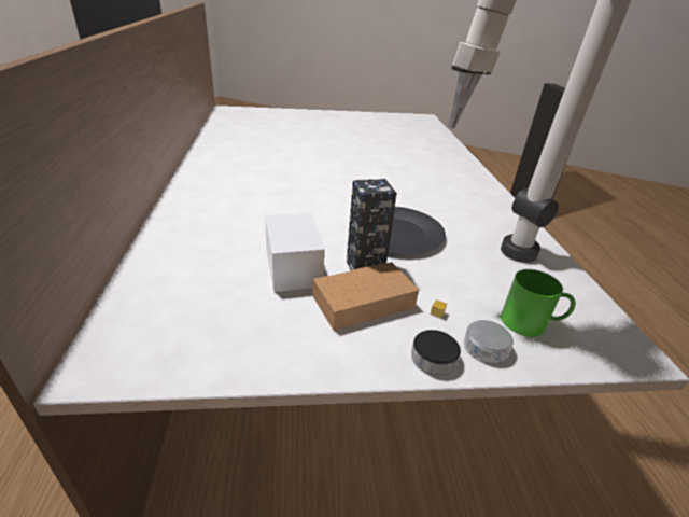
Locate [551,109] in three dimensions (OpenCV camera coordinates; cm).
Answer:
(119.9, -86.3, 241.4)

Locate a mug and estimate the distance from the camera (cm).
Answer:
(532,307), 79.0 cm

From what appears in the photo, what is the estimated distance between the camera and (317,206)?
1.233 meters

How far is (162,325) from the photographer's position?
788 millimetres

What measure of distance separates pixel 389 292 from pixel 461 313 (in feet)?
0.542

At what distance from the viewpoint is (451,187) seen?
140.8 cm

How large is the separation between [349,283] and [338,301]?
0.197 ft

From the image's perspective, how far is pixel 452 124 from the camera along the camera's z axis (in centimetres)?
73.5

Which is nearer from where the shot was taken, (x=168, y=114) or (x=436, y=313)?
(x=436, y=313)

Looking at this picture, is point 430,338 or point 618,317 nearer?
point 430,338

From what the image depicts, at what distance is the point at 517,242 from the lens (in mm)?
1049

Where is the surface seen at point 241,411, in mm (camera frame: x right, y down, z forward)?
(-333, 497, 1351)

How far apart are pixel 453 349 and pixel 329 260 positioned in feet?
1.264

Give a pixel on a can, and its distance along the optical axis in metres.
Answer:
(435, 351), 0.730 metres

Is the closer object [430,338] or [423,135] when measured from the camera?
[430,338]

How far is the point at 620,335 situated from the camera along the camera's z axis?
2.784ft

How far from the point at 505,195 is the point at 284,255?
2.864 ft

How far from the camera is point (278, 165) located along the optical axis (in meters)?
1.474

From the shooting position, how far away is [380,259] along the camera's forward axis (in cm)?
93.2

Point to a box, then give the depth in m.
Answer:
[370,222], 0.871 m
